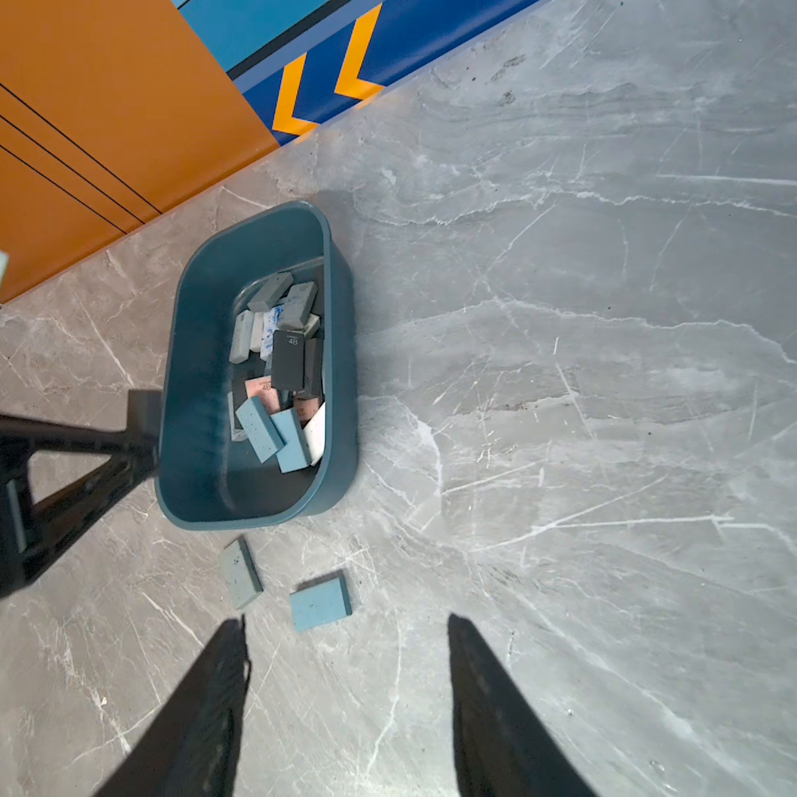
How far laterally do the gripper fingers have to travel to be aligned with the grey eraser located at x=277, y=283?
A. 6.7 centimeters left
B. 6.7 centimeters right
A
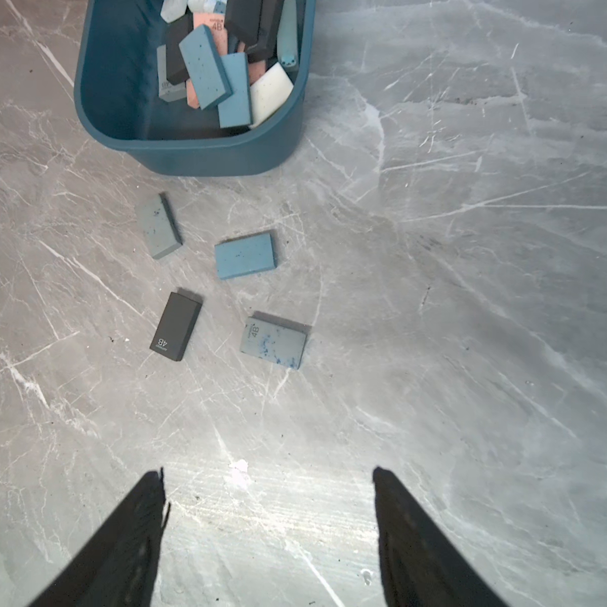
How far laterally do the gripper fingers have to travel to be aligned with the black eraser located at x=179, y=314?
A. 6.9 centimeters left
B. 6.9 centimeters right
A
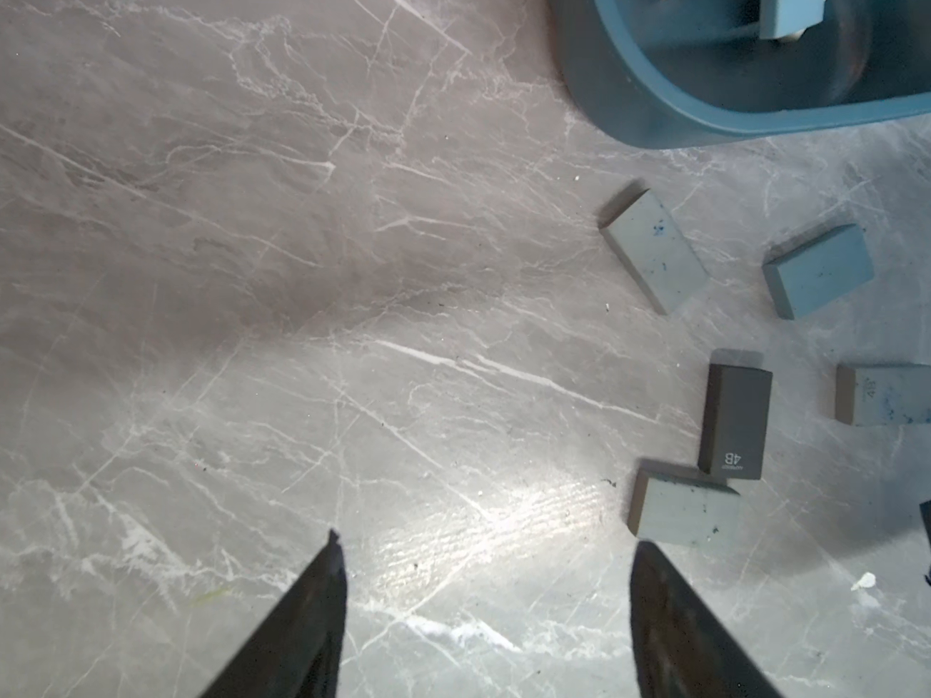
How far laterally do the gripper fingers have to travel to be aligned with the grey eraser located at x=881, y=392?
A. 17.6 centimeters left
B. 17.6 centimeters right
B
